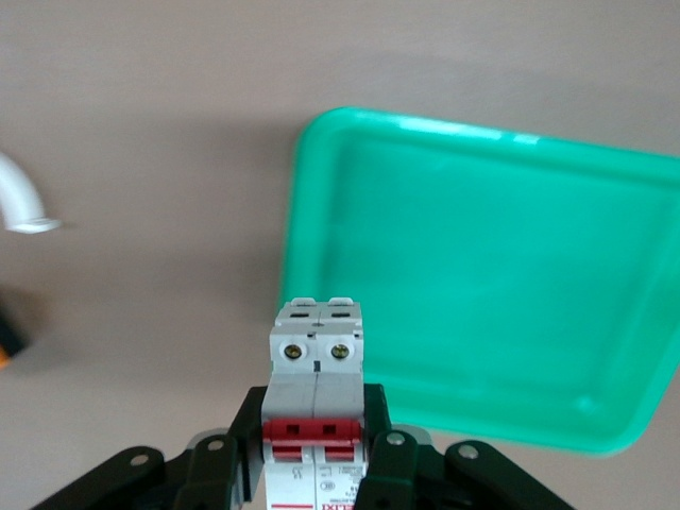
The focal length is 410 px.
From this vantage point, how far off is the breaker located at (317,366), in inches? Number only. 6
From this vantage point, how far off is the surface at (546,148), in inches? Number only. 11
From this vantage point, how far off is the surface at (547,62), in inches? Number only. 12
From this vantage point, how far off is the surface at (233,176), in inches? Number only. 13
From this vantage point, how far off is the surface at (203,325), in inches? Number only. 15
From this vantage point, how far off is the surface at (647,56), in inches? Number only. 11
